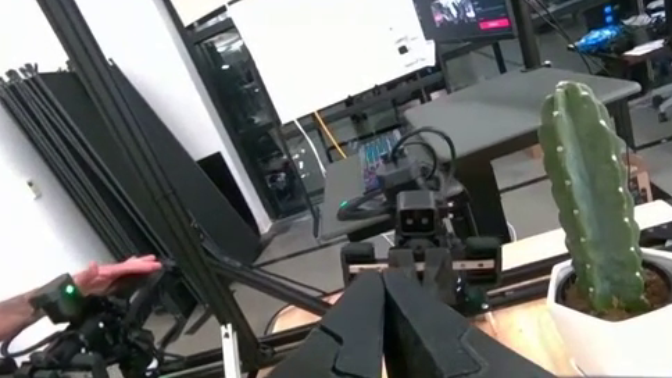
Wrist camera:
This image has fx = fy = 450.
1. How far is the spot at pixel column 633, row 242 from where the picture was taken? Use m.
approx. 0.44 m
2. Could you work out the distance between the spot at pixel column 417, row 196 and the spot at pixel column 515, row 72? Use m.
approx. 1.18 m
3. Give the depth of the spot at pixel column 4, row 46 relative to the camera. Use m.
approx. 2.89 m
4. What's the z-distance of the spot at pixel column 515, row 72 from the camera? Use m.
approx. 1.53 m
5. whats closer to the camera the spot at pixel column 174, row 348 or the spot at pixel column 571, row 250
the spot at pixel column 571, row 250
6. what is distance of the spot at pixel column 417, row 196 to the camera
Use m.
approx. 0.55 m
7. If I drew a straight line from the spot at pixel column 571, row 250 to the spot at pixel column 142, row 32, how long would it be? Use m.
approx. 3.71 m
